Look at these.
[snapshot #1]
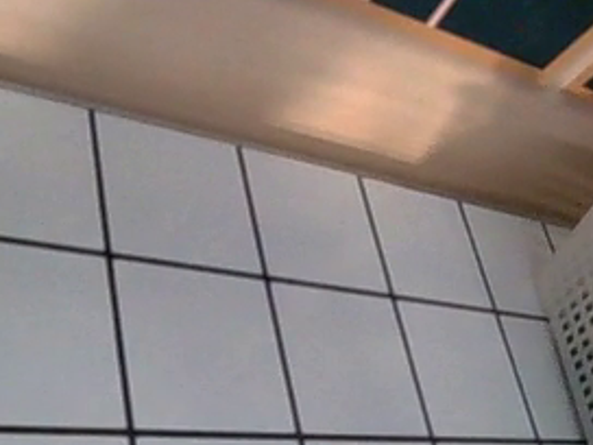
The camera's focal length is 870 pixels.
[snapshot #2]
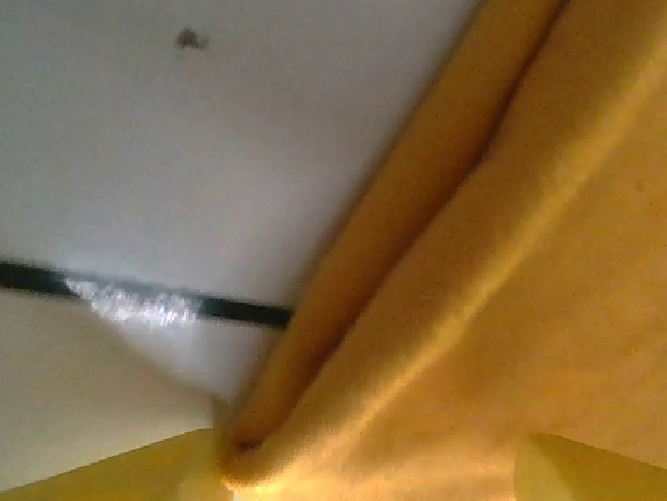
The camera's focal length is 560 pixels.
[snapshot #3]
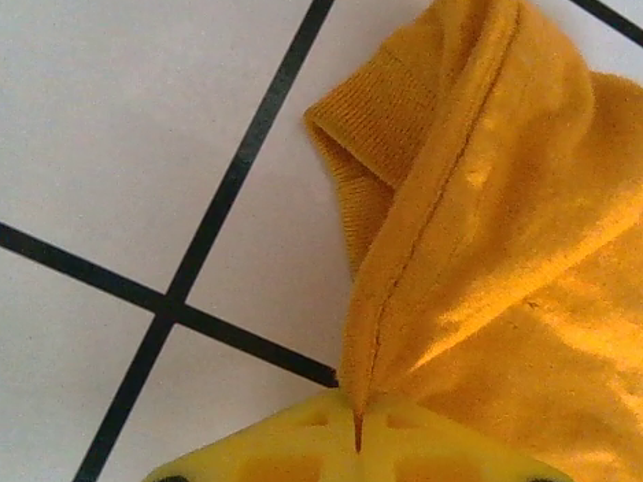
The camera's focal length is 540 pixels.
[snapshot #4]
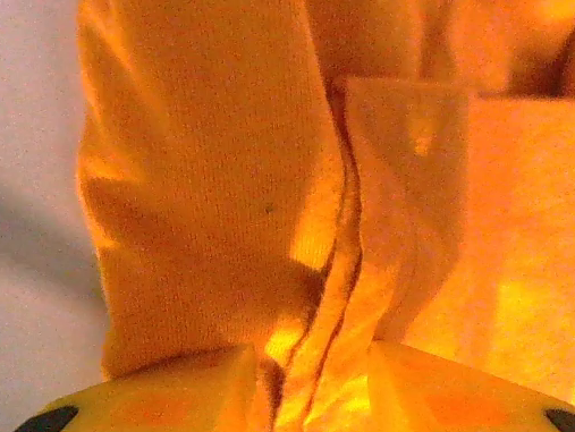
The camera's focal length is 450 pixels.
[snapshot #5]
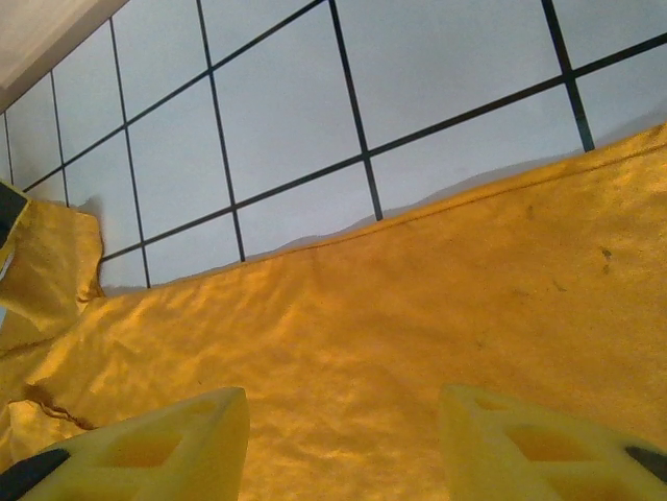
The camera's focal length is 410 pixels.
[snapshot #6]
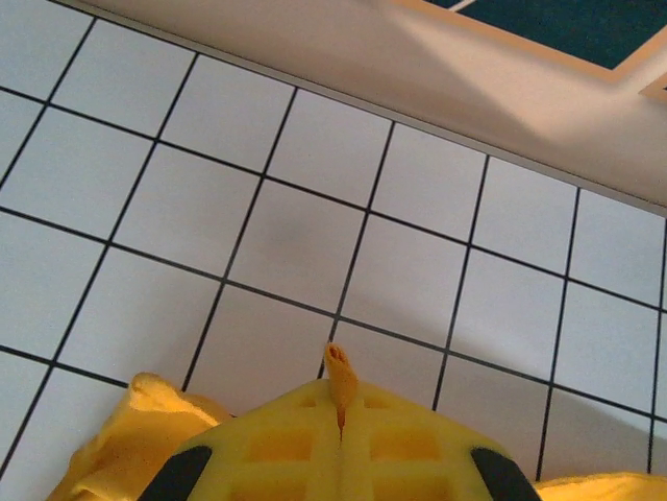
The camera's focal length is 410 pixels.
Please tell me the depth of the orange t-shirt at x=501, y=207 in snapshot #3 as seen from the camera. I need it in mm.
97 millimeters
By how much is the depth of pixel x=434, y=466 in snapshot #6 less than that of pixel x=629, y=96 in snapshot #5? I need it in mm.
105 millimeters
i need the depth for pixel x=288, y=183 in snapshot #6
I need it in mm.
373 millimeters
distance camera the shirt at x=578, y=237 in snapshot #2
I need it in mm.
97 millimeters
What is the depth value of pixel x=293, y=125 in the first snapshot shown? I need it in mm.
588 millimeters
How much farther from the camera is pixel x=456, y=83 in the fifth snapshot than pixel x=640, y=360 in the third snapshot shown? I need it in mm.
89 millimeters
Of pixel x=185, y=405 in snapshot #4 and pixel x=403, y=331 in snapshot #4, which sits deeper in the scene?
Pixel x=403, y=331 in snapshot #4
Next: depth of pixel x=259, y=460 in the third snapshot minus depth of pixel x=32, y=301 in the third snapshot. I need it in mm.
-28 millimeters
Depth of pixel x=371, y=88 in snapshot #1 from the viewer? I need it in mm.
582 millimeters
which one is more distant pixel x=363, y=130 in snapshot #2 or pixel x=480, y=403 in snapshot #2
Pixel x=480, y=403 in snapshot #2
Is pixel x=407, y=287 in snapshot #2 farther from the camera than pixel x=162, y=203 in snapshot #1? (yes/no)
No
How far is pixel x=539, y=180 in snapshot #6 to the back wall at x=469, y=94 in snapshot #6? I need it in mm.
117 millimeters
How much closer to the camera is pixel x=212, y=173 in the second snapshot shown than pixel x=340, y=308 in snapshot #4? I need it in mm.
28 millimeters
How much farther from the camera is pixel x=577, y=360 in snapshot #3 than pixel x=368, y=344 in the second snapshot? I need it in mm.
30 millimeters
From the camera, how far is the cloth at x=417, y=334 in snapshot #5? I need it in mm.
207 millimeters
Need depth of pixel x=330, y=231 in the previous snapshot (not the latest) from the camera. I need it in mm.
235 millimeters
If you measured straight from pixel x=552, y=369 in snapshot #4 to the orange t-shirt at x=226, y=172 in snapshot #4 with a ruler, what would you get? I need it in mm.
126 millimeters
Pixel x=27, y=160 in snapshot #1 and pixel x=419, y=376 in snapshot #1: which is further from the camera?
Pixel x=419, y=376 in snapshot #1
